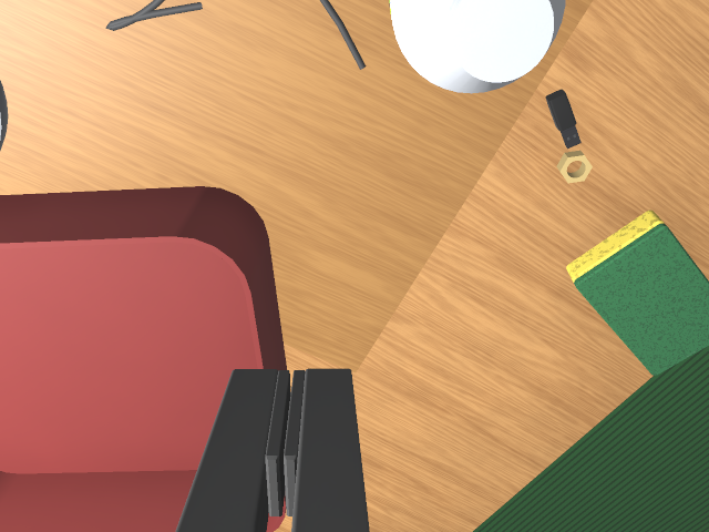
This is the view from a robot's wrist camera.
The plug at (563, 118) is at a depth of 35.4 cm.
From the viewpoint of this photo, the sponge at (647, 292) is 39.1 cm away.
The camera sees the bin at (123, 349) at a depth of 45.0 cm.
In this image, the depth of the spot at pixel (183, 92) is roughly 36.2 cm.
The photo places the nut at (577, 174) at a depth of 37.6 cm.
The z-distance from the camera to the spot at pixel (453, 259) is 41.2 cm.
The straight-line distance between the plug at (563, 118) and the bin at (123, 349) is 32.5 cm.
